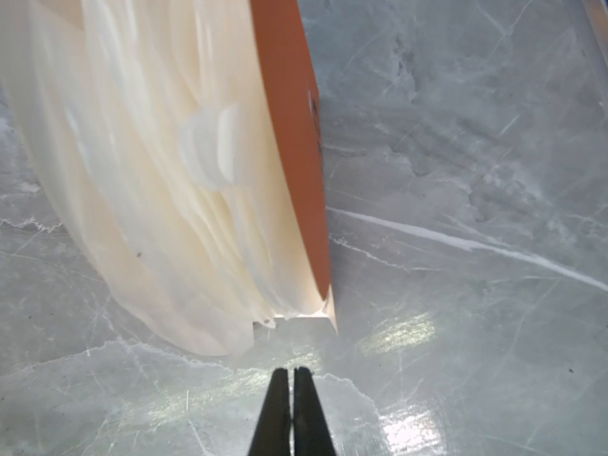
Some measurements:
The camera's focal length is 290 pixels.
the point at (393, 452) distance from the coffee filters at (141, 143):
198 millimetres.
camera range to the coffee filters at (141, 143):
70 millimetres.
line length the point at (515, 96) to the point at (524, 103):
6 millimetres.
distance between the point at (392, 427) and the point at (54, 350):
217 millimetres.
